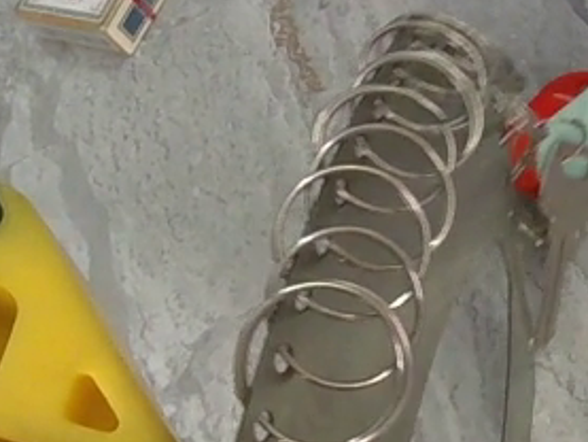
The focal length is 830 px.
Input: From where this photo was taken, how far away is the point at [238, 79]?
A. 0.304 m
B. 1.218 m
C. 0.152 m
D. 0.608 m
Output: A.
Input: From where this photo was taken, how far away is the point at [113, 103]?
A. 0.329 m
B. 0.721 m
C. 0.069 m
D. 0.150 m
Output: A.
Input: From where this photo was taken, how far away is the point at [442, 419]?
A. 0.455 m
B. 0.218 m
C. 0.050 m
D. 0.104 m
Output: B.
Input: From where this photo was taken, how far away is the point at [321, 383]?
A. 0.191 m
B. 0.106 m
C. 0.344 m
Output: B.
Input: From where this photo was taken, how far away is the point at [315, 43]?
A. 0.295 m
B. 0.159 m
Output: A.
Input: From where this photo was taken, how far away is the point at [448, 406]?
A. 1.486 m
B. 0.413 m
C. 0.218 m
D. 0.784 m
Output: C.
